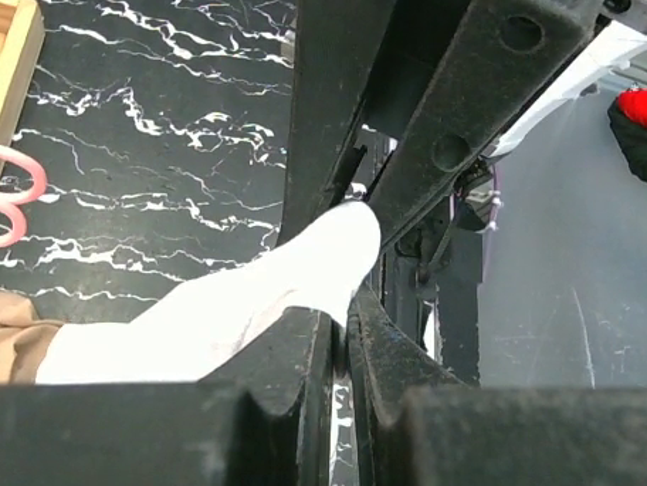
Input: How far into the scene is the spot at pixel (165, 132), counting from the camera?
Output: 23.6 inches.
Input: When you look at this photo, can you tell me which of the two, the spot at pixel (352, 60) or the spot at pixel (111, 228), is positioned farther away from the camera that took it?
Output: The spot at pixel (111, 228).
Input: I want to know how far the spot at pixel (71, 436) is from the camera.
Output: 1.3 inches.
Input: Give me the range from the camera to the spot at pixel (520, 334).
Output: 25.9 inches.
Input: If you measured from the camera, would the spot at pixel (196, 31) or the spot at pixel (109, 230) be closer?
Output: The spot at pixel (109, 230).
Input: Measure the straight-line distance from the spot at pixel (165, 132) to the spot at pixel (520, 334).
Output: 18.4 inches.
